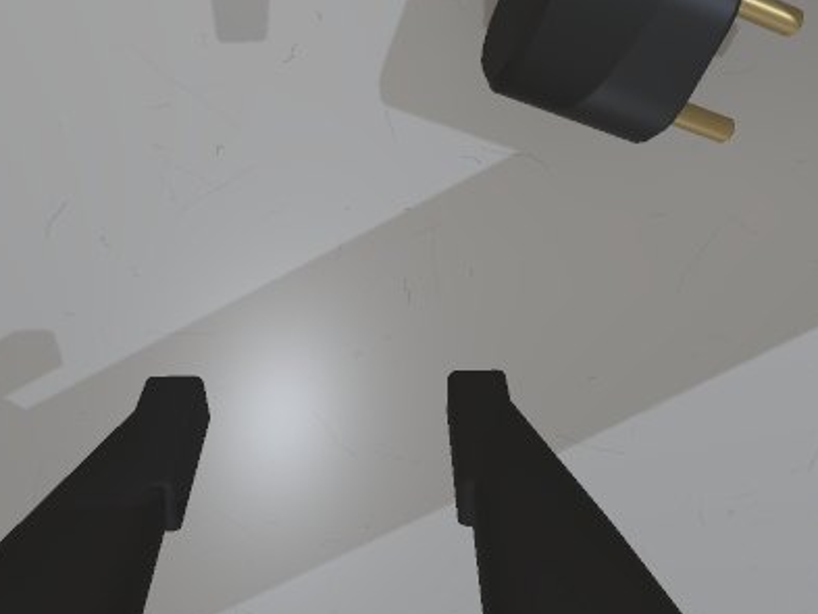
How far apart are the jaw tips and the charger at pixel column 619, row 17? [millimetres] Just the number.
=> 68
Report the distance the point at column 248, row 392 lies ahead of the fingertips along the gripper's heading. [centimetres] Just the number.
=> 4.6
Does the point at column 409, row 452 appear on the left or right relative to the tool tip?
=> right
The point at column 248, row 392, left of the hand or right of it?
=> left
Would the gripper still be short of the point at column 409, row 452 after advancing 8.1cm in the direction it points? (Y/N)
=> N.
